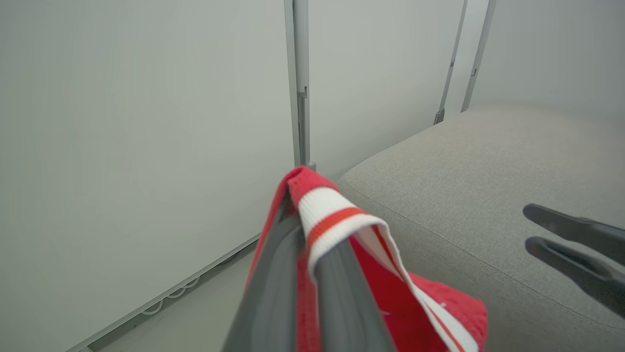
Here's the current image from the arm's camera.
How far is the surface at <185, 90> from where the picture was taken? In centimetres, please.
about 48.0 cm
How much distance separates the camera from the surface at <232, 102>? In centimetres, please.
about 55.7 cm
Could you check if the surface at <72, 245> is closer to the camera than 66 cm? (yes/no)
yes
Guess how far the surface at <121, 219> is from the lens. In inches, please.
about 18.8 in
